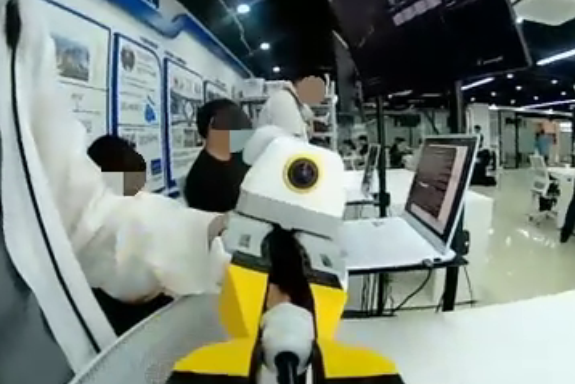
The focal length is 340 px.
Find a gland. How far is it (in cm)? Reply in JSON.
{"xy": [286, 333], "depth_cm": 12.2}
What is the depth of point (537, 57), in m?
4.20
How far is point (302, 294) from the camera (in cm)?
19.2
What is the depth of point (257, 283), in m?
0.16
